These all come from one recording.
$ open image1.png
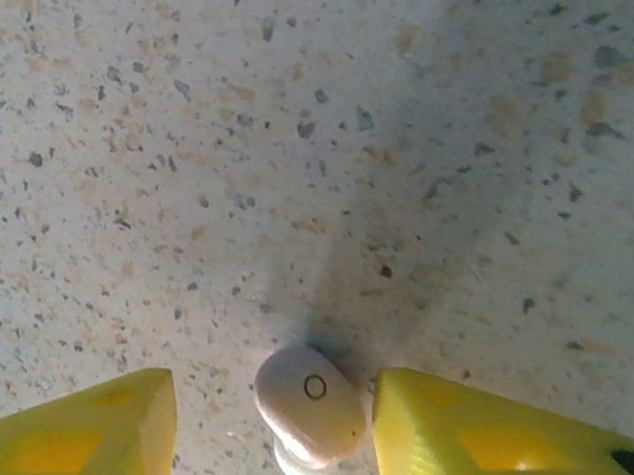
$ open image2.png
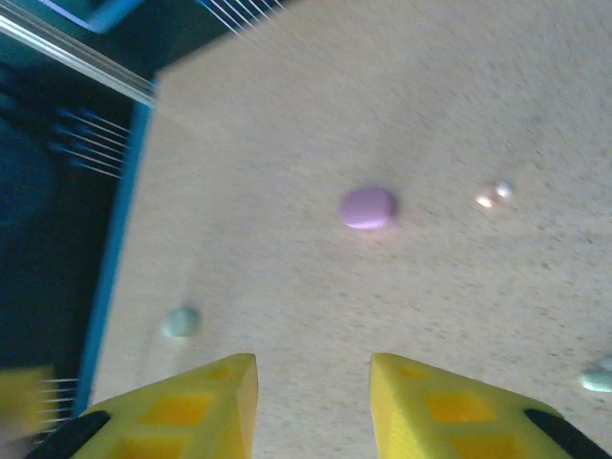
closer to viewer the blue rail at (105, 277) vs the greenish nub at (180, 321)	The greenish nub
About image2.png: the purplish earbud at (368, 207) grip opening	5.9 cm
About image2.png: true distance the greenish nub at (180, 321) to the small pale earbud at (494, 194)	43.2 cm
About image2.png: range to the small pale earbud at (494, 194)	33.3 cm
